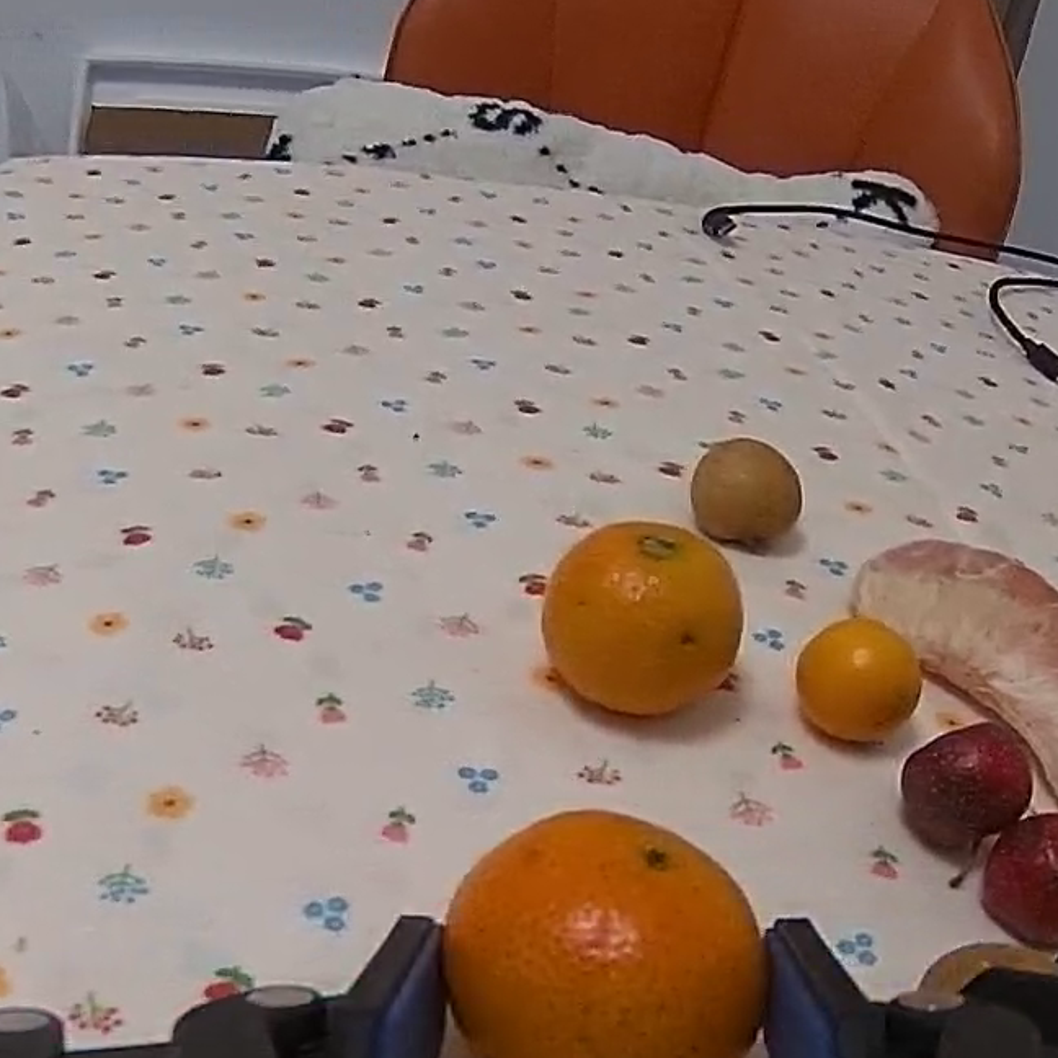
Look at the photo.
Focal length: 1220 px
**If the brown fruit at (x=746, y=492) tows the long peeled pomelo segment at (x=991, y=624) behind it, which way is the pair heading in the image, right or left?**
left

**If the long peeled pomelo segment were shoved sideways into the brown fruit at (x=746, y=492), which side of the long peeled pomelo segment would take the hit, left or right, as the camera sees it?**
left

